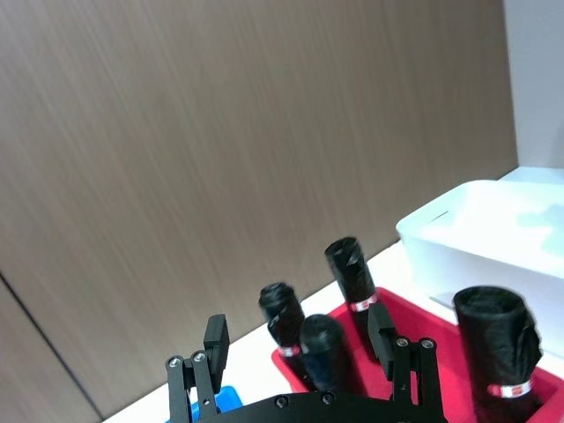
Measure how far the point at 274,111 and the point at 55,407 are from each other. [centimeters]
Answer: 51.6 centimeters
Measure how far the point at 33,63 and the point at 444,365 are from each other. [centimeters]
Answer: 59.1 centimeters
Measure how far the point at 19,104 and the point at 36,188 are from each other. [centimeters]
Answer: 9.8 centimeters
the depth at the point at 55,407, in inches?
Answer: About 18.1 inches.
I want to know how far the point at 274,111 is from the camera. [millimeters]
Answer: The depth is 543 millimeters.
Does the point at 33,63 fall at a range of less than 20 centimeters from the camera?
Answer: No
